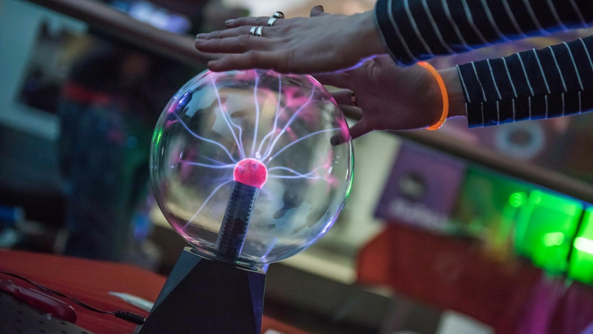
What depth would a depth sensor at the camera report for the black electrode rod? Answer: 686 mm
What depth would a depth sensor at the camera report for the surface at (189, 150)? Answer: 716 mm
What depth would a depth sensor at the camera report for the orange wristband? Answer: 790 mm
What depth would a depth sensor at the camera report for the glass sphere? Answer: 707 mm
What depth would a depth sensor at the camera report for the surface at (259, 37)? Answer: 681 mm
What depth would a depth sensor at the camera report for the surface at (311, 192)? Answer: 726 mm
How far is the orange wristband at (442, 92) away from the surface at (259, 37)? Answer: 225 mm
